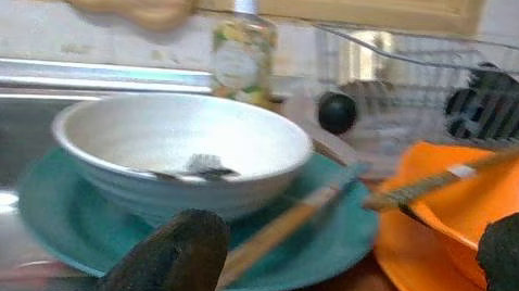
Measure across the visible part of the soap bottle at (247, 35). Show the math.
Real span ~ 7.8 cm
Endpoints: (214, 33), (276, 38)
Span in pixels = sqrt((276 - 214)**2 + (38 - 33)**2) = 62 px
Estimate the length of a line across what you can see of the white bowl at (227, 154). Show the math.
Real span ~ 13.9 cm
Endpoints: (78, 162), (312, 151)
Span in pixels = sqrt((312 - 78)**2 + (162 - 151)**2) = 234 px
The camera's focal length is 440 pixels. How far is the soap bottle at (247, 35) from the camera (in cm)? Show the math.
Depth = focal length * real span / span in pixels = 440 * 7.8 / 62 = 55.4 cm
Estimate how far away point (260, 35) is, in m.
0.546
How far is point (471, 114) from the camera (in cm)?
52.9
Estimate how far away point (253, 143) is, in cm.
35.8
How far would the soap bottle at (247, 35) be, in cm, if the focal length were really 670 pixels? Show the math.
Depth = focal length * real span / span in pixels = 670 * 7.8 / 62 = 84.3 cm
